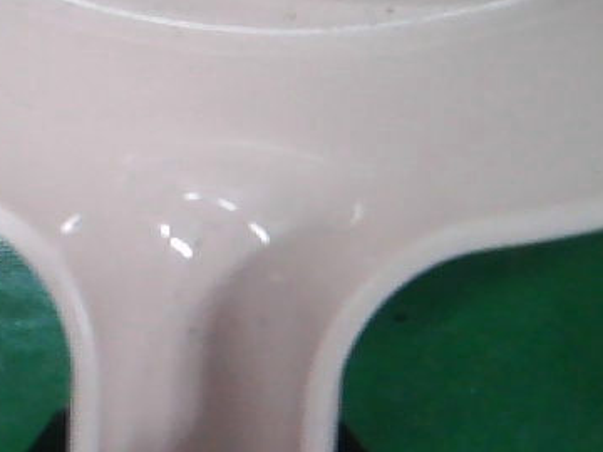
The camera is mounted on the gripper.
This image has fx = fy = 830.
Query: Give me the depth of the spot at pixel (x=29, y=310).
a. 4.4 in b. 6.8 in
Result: b
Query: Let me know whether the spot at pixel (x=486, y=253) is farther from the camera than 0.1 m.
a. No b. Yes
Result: b
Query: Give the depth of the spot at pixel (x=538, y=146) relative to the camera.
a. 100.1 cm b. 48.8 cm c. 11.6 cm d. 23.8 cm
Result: c
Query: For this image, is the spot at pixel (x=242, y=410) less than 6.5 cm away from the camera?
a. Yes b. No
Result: b
